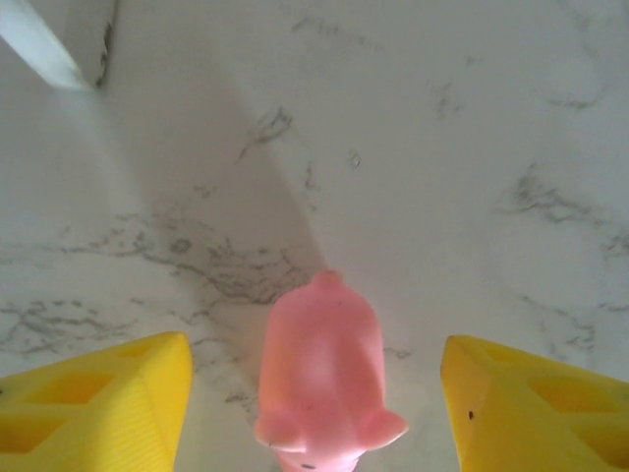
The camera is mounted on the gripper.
Input: For this image, determine the depth of the pink pig near (319, 379). Use a full sentence.
Output: The pink pig near (319, 379) appears at a camera distance of 83 millimetres.
Input: Taking 200 millimetres as the threshold, is the point at (619, 182) beyond it from the camera?
Output: No
Input: Given the point at (88, 309) and the point at (460, 183), return the one closer to the camera. Use a full sentence.
Output: Depth-wise, of the point at (88, 309) and the point at (460, 183), the nearer is the point at (88, 309).
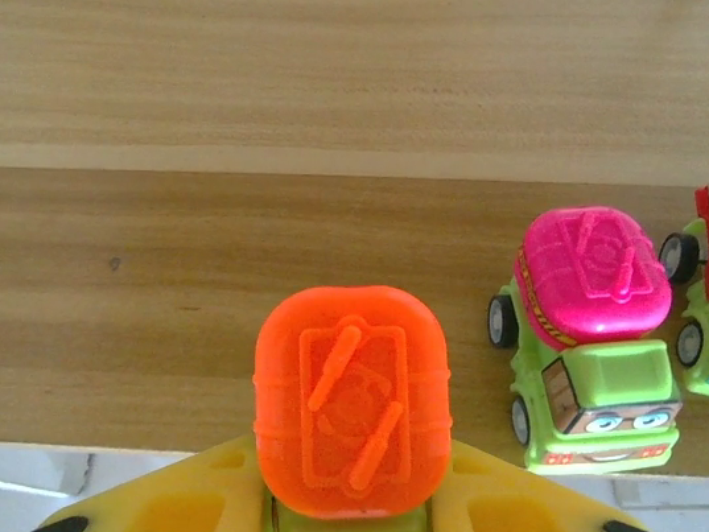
Input: For this image, determine the depth of the magenta-topped truck near (588, 330). Use a full sentence.
Output: The magenta-topped truck near (588, 330) appears at a camera distance of 97 millimetres.
Input: Taking 100 millimetres as the threshold, is the orange-topped truck near (351, 403) beyond it from the camera?
Output: No
Input: Given the point at (456, 466) and the point at (160, 218), return the one closer to the camera. Use a full sentence.
Output: Depth-wise, of the point at (456, 466) and the point at (160, 218), the nearer is the point at (456, 466).
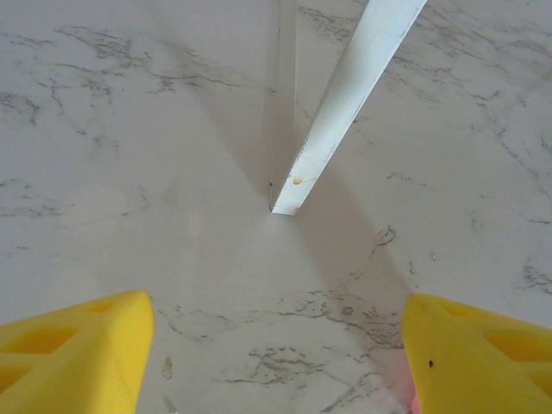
Input: For this image, determine the depth of the thin white shelf leg near (346, 94). Use a full sentence.
Output: The thin white shelf leg near (346, 94) appears at a camera distance of 91 millimetres.
Input: Taking 200 millimetres as the threshold, is the point at (474, 33) beyond it from the camera?
Output: Yes
Input: Given the point at (218, 371) and the point at (397, 195), return the one closer to the camera. Use a full sentence.
Output: Depth-wise, of the point at (218, 371) and the point at (397, 195), the nearer is the point at (218, 371).
